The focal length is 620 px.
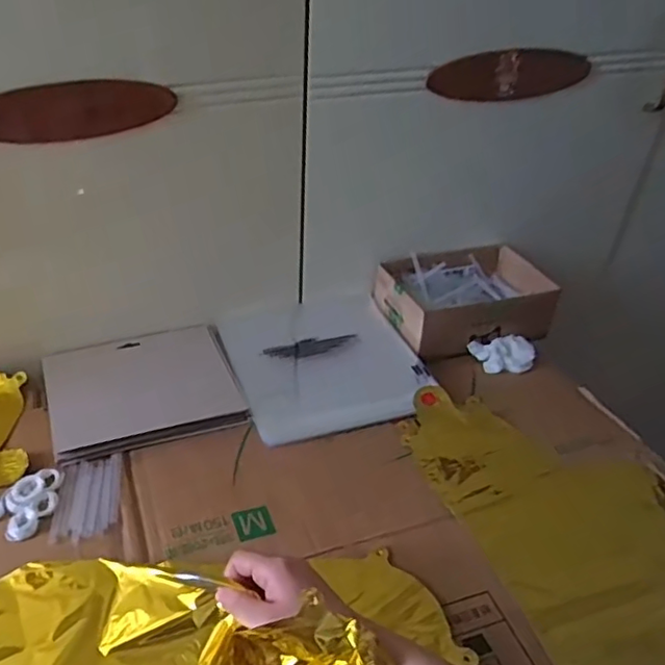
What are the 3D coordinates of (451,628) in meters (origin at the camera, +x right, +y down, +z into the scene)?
(0.093, 0.232, 0.476)

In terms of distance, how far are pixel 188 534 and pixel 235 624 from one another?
0.119 meters

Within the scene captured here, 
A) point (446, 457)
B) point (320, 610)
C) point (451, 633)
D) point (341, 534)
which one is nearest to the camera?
point (320, 610)

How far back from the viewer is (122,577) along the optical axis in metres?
0.460

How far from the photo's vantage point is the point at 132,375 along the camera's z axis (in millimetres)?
682

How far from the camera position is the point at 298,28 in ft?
2.075

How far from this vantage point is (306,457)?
614 millimetres

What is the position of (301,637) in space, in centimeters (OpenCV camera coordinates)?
(-2.1, 20.7, 40.5)

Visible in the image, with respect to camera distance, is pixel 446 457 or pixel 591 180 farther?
pixel 591 180

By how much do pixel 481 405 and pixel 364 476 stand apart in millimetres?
171

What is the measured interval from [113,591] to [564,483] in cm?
42.3

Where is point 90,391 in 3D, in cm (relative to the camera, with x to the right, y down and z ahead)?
(-26.3, 6.4, 65.3)

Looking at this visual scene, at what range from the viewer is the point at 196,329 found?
745 mm

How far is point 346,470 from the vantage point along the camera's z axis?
607mm

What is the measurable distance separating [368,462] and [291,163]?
0.336 metres

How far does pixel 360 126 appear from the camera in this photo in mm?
837

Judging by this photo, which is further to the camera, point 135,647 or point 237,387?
point 237,387

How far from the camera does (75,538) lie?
0.512 meters

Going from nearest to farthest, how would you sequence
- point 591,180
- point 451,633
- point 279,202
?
1. point 451,633
2. point 279,202
3. point 591,180

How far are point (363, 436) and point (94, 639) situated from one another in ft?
1.047

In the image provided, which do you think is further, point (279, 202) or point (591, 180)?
point (591, 180)

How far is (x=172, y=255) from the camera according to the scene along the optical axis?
71.5cm

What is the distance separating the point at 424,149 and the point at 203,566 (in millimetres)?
605
